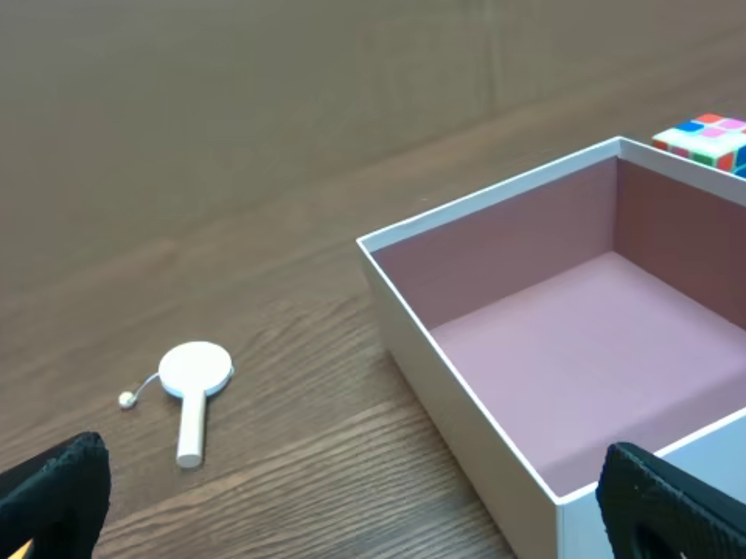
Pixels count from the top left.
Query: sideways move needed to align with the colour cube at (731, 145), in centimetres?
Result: right by 26.4 cm
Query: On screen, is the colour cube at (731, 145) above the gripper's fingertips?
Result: yes
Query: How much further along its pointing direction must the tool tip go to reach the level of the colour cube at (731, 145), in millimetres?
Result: 290 mm
